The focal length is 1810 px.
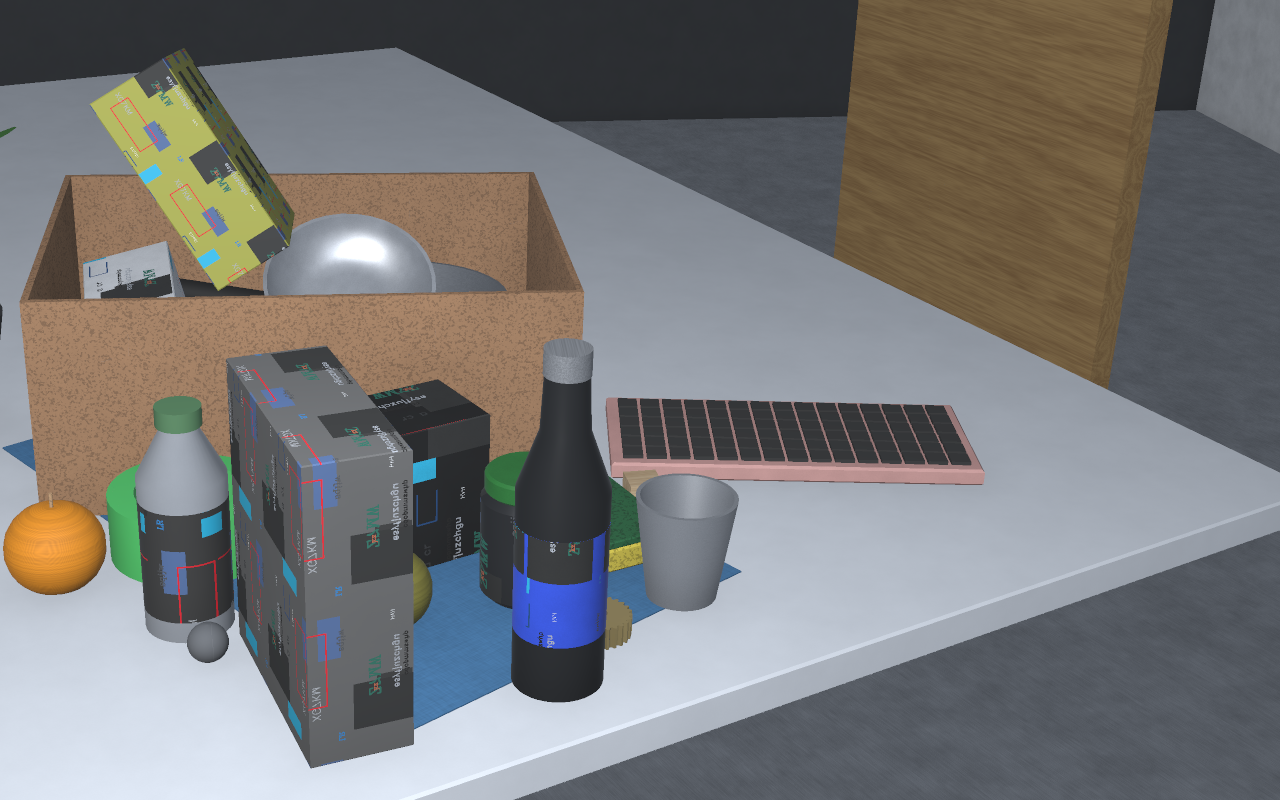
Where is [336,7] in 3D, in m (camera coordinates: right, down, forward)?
(-0.766, -0.990, 4.558)

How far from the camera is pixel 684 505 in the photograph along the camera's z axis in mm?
1282

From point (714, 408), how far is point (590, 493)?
1.485 feet

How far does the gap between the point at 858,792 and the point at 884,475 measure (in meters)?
0.82

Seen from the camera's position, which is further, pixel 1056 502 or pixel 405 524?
pixel 1056 502

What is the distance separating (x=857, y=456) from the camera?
1.46m

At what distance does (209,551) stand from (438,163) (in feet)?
3.60

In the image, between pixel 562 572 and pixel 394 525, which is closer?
pixel 394 525

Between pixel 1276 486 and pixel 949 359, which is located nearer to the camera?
pixel 1276 486

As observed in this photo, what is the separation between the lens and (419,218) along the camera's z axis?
62.95 inches

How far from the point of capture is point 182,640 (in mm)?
1188

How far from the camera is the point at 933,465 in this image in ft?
4.78

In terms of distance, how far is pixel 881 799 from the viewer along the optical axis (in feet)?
7.06

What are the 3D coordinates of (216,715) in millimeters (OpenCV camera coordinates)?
(-262, 195, 1116)

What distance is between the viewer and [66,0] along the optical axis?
14.425ft

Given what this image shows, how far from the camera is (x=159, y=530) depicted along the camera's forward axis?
115.6 centimetres

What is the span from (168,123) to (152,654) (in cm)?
39.6
